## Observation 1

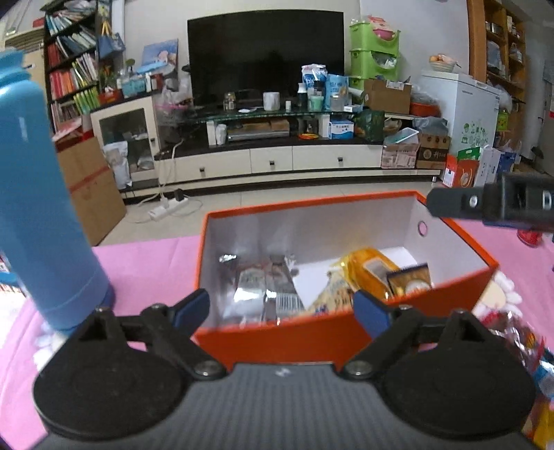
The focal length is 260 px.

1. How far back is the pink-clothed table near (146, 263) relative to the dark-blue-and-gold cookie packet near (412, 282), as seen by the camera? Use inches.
4.6 inches
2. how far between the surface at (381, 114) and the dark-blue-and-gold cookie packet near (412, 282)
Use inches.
52.1 inches
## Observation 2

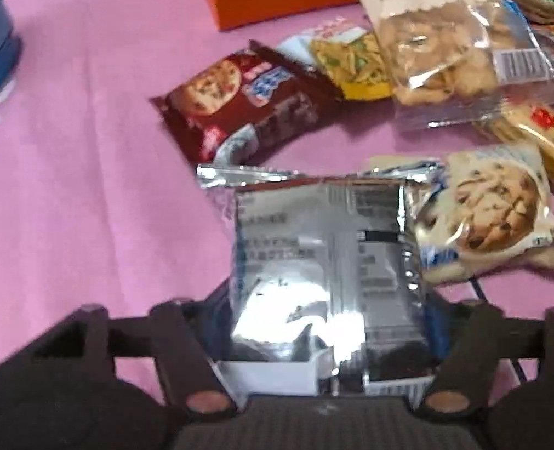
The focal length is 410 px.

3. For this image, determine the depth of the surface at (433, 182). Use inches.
6.6 inches
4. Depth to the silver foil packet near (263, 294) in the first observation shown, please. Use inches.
11.4 inches
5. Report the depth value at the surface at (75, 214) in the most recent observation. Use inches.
7.7 inches
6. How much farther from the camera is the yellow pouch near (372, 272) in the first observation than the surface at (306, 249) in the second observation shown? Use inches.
6.5 inches
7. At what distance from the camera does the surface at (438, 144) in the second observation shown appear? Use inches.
7.9 inches
